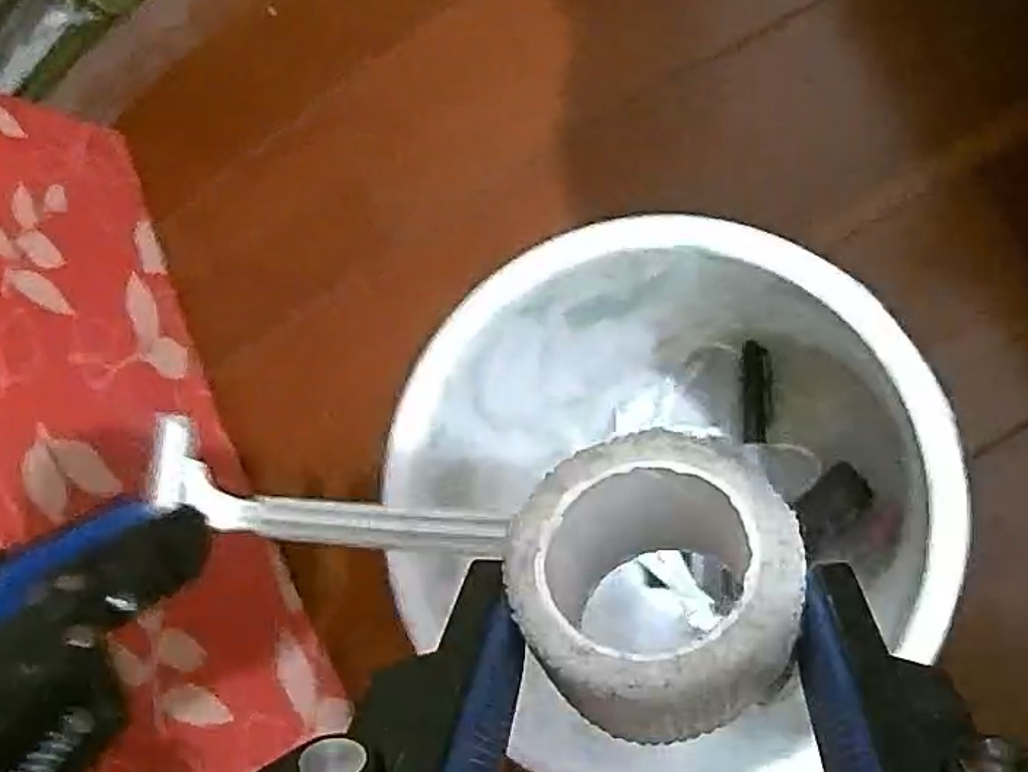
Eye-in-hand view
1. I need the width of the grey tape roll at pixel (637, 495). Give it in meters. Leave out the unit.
0.039
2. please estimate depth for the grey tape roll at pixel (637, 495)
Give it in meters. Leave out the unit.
0.127
